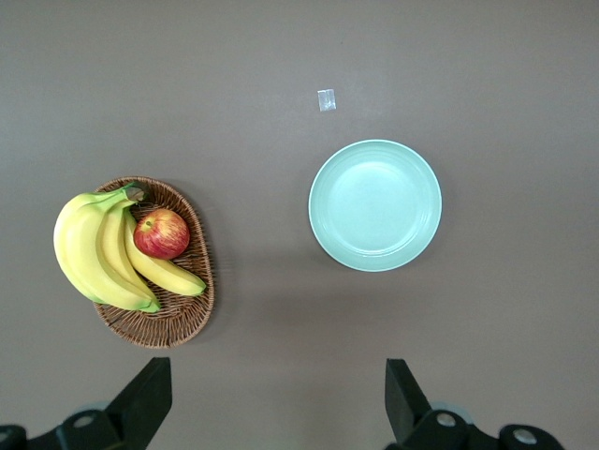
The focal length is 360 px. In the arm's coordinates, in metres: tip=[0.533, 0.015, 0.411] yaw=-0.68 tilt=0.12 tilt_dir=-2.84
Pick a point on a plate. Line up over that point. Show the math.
Plate: at (375, 192)
Where the gripper would land: (312, 222)
Offset right in the picture ~ 0.096 m
Offset up in the picture ~ 0.040 m
Picture right, in the arm's axes = (cos(yaw), sin(yaw)) = (cos(-0.68), sin(-0.68)) = (0.778, -0.629)
Picture up, in the arm's axes = (-sin(yaw), cos(yaw)) = (0.629, 0.778)
Move = offset right * picture right + offset up * picture up = 0.096 * (0.778, -0.629) + 0.040 * (0.629, 0.778) = (0.100, -0.029) m
Goal = tip + move = (0.533, 0.015) + (0.100, -0.029) = (0.633, -0.014) m
Distance to move = sqrt(0.100**2 + (-0.029)**2) = 0.104 m
Lined up before the move (within 0.02 m)? 0.104 >= 0.02, so no
